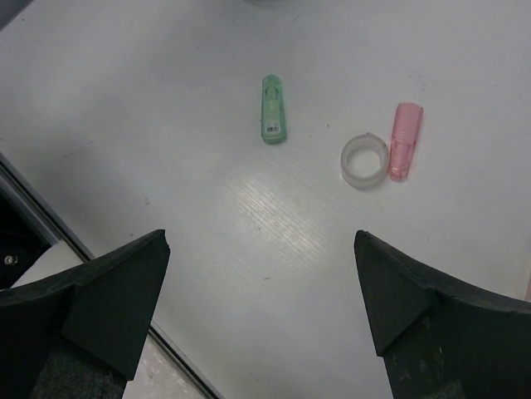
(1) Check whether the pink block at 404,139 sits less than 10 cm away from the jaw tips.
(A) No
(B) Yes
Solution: A
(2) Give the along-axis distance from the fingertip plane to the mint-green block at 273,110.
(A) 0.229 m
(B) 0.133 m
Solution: A
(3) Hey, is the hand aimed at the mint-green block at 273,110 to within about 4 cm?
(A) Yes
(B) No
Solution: B
